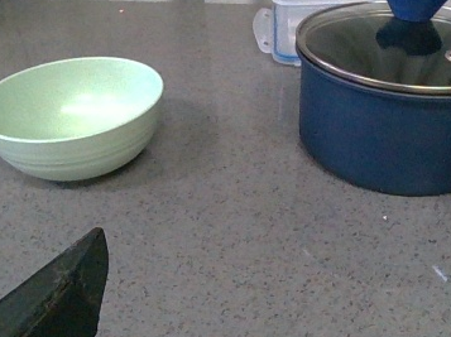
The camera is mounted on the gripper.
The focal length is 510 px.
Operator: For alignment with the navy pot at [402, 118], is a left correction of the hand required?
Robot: no
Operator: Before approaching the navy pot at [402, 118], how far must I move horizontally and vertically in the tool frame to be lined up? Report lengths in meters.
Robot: right: 0.080 and down: 0.084
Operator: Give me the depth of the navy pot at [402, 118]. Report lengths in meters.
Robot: 0.320
